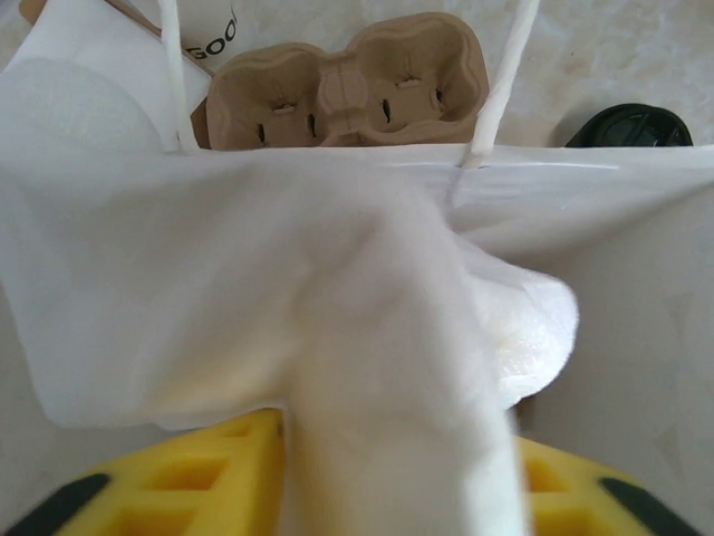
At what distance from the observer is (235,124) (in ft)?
1.153

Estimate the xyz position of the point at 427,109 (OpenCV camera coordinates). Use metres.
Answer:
(0.065, -0.135, 0.365)

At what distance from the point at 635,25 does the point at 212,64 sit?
0.392 metres

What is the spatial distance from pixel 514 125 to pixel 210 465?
392 mm

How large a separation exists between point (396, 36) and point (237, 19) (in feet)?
0.639

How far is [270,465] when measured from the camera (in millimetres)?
78

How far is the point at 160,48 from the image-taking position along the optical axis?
384mm

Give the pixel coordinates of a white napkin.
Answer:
(279,289)

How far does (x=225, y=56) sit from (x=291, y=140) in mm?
130

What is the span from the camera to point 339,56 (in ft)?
1.110

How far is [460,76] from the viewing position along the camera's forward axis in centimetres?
33.0

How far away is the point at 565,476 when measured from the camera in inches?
2.55

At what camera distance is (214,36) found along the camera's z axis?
0.395 metres

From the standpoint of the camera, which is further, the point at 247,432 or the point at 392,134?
the point at 392,134

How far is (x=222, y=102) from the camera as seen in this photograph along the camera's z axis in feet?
1.134

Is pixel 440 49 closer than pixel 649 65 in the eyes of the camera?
Yes

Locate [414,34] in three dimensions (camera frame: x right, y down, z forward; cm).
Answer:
(5.0, -18.3, 33.5)

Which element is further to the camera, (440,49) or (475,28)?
(475,28)
